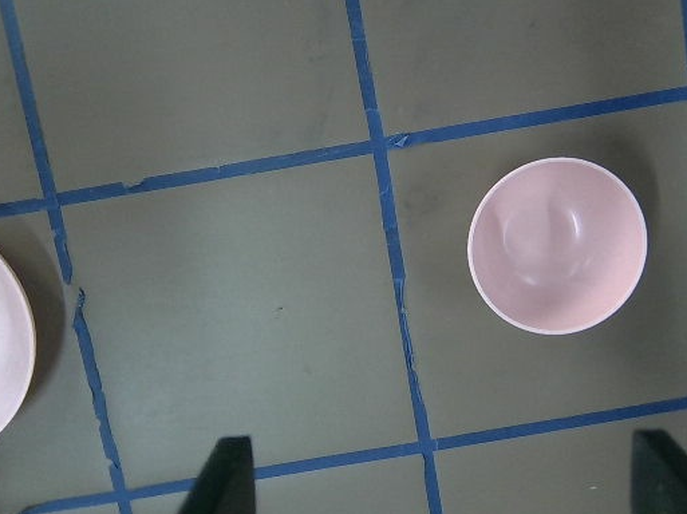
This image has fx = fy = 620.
Where along the depth axis is the bowl near (557, 229), counting from the camera in centimeters?
Answer: Approx. 46.1 centimeters.
Does the bowl near (557, 229) fit in 5 centimeters of space side to side?
Answer: Nope.
